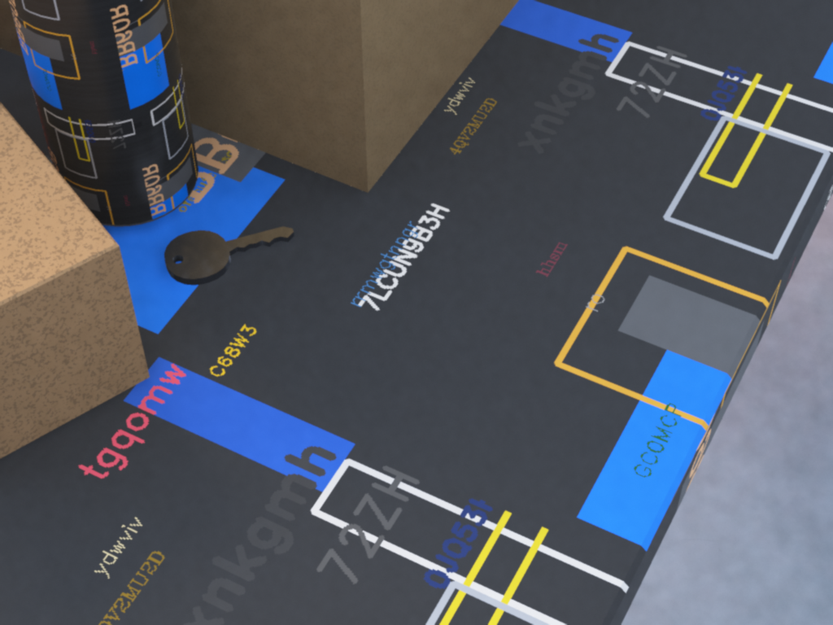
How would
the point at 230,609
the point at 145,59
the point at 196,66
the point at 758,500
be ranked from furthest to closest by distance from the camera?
the point at 758,500
the point at 196,66
the point at 145,59
the point at 230,609

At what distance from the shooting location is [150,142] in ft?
1.729

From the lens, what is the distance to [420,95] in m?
0.580

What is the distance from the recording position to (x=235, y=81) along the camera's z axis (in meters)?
0.561

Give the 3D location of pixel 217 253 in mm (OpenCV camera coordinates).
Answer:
(-73, -22, 545)

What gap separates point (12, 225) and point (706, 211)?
0.838 ft

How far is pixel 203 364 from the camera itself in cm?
51.6

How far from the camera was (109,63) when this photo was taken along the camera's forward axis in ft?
1.620

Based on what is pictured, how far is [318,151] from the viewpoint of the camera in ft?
1.857

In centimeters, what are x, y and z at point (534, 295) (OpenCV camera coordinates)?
(4.2, -0.6, 53.6)

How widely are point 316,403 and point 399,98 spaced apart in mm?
128

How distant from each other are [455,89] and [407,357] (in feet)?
0.459

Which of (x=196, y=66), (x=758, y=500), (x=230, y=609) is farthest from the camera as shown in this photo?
(x=758, y=500)

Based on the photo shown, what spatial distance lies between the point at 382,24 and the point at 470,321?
10.9 cm

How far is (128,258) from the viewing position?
1.797 feet

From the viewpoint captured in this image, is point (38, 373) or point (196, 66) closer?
point (38, 373)

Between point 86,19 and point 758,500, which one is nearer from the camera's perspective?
point 86,19

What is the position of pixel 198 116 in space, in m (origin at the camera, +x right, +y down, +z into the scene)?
(-0.086, -0.077, 0.588)

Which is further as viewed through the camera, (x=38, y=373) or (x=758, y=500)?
(x=758, y=500)

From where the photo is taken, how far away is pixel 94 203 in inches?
21.43

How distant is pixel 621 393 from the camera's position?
0.508 meters

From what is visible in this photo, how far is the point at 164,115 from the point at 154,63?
0.080 ft

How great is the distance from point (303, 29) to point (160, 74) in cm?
5.3
